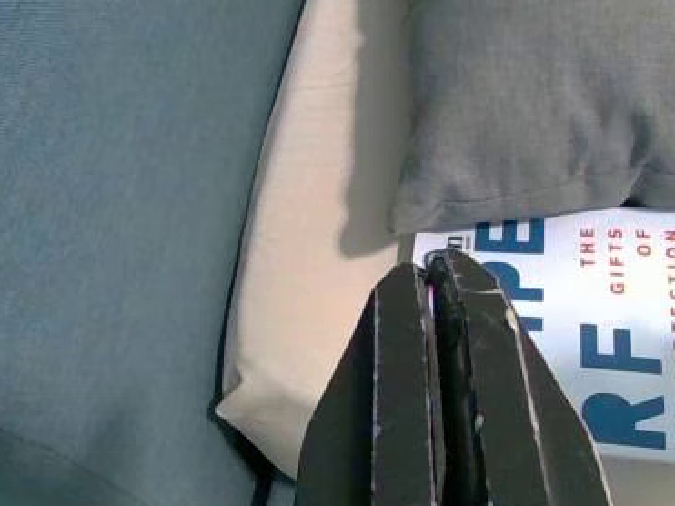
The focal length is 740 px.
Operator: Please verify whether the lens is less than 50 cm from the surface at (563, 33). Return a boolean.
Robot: true
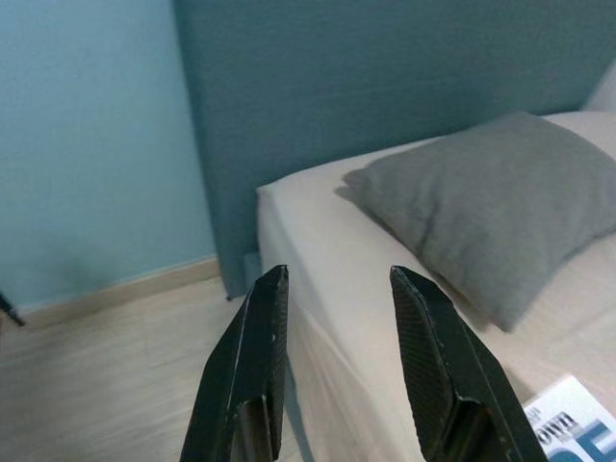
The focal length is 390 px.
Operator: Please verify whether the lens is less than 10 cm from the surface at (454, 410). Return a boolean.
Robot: true
